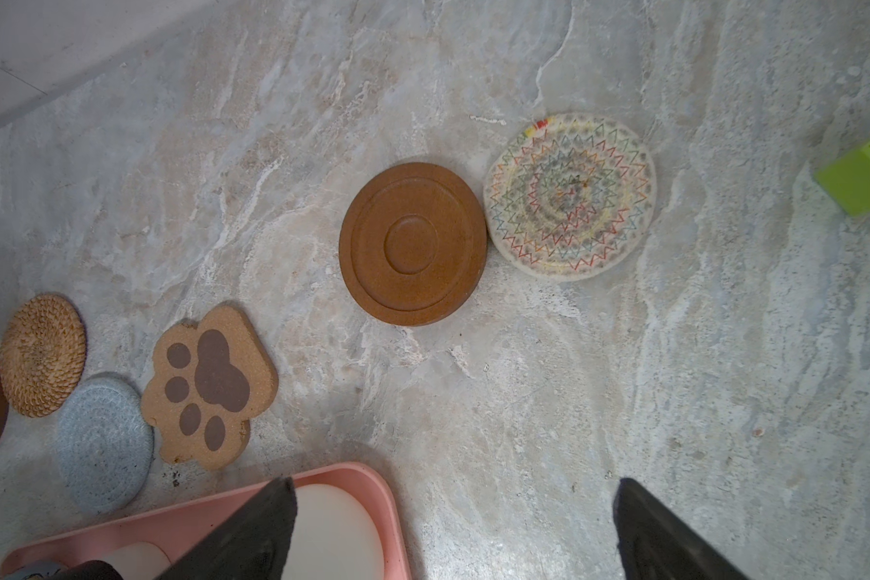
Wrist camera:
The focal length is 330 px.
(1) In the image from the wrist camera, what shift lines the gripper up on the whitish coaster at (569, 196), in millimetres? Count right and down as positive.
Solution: [+85, -53]
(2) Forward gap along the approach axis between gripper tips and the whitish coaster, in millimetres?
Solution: 165
